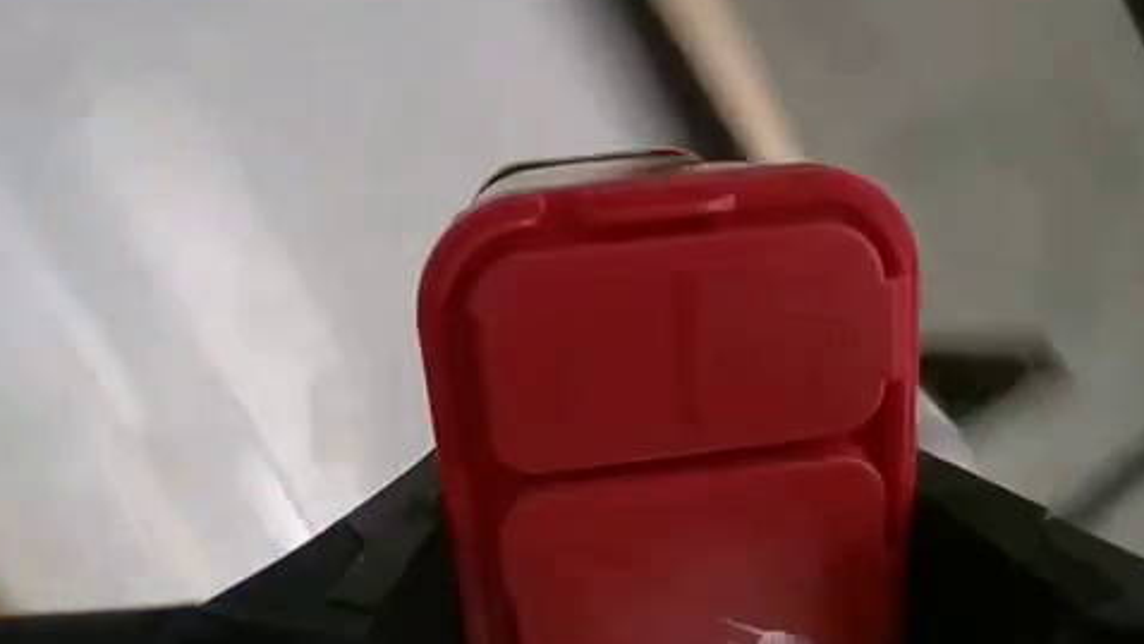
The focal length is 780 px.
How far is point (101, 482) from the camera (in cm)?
26.0
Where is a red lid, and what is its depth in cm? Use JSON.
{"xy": [671, 314], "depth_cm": 6.7}
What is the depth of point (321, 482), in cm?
27.8
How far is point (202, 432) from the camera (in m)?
0.269
